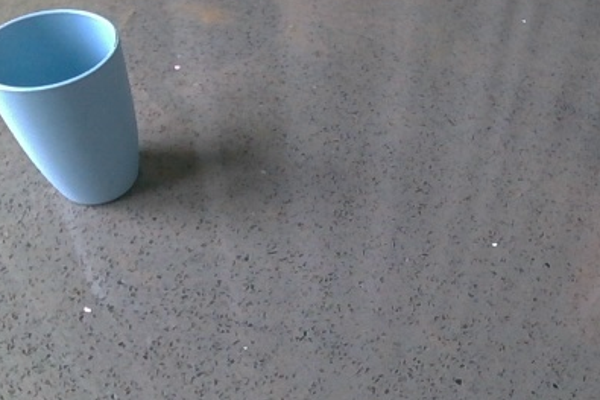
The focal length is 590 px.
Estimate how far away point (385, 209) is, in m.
0.404
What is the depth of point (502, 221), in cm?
40.1
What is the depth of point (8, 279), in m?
0.363
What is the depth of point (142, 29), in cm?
53.3
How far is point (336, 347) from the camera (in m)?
0.334
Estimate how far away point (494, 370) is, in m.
0.329
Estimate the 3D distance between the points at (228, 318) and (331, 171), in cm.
13.7
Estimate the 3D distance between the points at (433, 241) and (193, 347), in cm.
16.4
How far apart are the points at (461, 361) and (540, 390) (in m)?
0.044
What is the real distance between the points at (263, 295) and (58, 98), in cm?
15.7
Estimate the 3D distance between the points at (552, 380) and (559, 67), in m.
0.294
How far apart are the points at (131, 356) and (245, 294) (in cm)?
7.2
